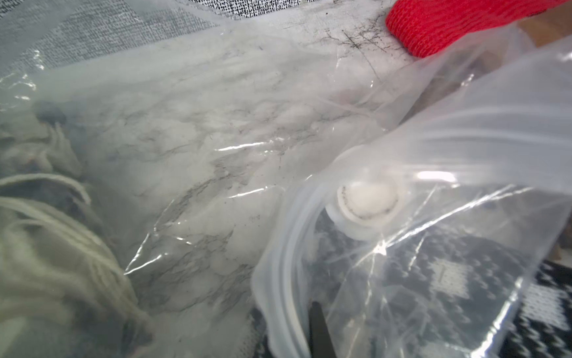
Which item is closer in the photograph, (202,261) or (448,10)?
(202,261)

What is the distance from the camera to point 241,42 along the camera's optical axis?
0.985 feet

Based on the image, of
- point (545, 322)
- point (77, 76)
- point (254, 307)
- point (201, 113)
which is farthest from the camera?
point (77, 76)

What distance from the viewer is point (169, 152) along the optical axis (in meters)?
0.23

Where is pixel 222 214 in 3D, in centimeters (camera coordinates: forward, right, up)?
(19.7, -5.5, -2.9)

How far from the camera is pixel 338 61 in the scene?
27.0cm

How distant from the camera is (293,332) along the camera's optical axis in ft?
0.24

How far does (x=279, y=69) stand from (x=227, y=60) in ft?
0.22

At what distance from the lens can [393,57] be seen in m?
0.26

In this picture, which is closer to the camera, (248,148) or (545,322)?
(545,322)

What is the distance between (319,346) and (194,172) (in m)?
0.19

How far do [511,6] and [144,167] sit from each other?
44.9 cm

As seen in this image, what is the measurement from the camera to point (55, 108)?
27.3 cm

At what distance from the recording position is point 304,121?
0.764 feet

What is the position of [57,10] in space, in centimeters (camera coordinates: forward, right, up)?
(28.6, -26.4, 18.3)

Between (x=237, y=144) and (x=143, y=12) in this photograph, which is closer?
(x=237, y=144)

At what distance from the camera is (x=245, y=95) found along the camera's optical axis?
0.26m

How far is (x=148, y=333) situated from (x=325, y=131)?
21.2 centimetres

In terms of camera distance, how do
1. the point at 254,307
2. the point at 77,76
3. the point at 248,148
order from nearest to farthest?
the point at 254,307 < the point at 248,148 < the point at 77,76

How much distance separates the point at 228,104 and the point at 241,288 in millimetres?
180

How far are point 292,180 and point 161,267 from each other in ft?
0.41

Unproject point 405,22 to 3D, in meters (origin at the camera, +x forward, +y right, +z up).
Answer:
(0.261, 0.145, 0.176)

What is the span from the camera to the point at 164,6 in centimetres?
30.4
